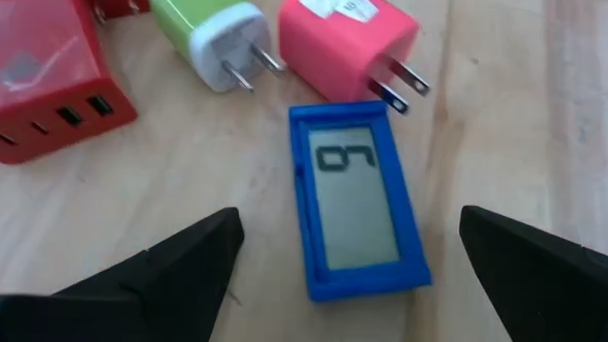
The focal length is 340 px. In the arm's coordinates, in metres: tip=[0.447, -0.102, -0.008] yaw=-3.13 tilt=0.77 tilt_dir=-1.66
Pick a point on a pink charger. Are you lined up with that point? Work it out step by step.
Pink charger: pixel (339, 27)
Where the gripper would land if it went straight down: (347, 217)
Error right in the image ≈ -0.006 m
Error up in the image ≈ 0.050 m
Image right, in the arm's axes = (cos(yaw), sin(yaw)) = (cos(-3.13), sin(-3.13)) = (-1.000, -0.012)
Image up, in the arm's axes = (-sin(yaw), cos(yaw)) = (0.012, -1.000)
Move = error right × image right + error up × image up = -0.006 × (-1.000, -0.012) + 0.050 × (0.012, -1.000) = (0.007, -0.050) m
New position = tip + move = (0.447, -0.102) + (0.007, -0.050) = (0.454, -0.152) m
Length of the move = √(0.007² + (-0.050)²) = 0.050 m
Lined up (within 0.02 m)? 0.050 ≥ 0.02, so no
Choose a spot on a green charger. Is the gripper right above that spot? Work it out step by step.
Green charger: pixel (208, 22)
Where the gripper would land if it went straight down: (347, 217)
Error right in the image ≈ -0.046 m
Error up in the image ≈ 0.055 m
Image right, in the arm's axes = (cos(yaw), sin(yaw)) = (cos(-3.13), sin(-3.13)) = (-1.000, -0.012)
Image up, in the arm's axes = (-sin(yaw), cos(yaw)) = (0.012, -1.000)
Move = error right × image right + error up × image up = -0.046 × (-1.000, -0.012) + 0.055 × (0.012, -1.000) = (0.047, -0.054) m
New position = tip + move = (0.447, -0.102) + (0.047, -0.054) = (0.494, -0.156) m
Length of the move = √(0.047² + (-0.054)²) = 0.072 m
Lined up (within 0.02 m)? 0.072 ≥ 0.02, so no
